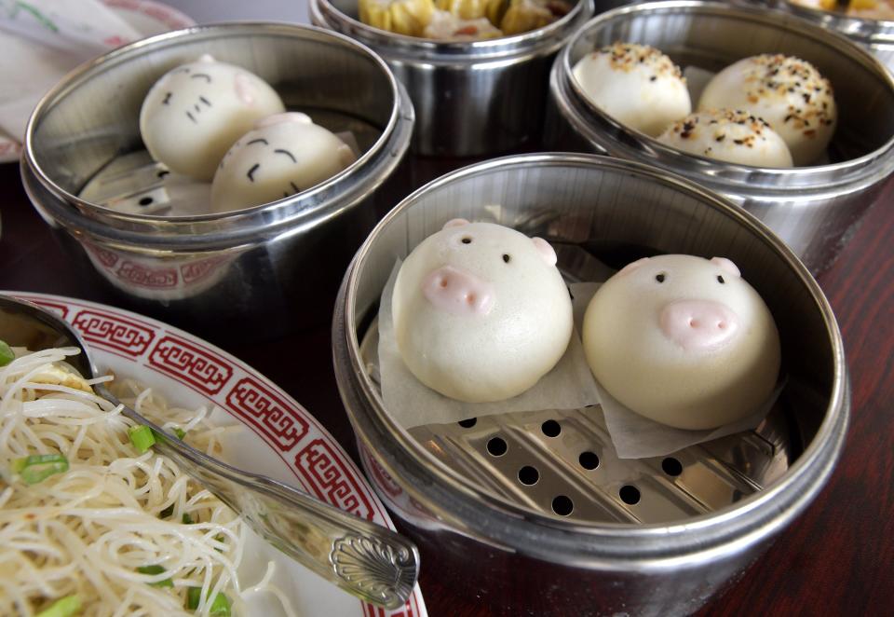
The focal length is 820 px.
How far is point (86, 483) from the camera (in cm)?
25.9
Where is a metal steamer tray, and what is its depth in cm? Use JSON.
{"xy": [588, 457], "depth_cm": 29.5}
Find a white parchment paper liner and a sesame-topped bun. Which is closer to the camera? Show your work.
White parchment paper liner: at (448, 410), depth ≈ 29.8 cm
Sesame-topped bun: at (728, 138), depth ≈ 34.3 cm
Compare the depths: 29.8 < 34.3
Answer: white parchment paper liner
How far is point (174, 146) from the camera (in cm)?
37.2
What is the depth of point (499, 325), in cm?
27.7
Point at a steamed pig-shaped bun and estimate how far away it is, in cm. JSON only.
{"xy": [682, 342], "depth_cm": 27.5}
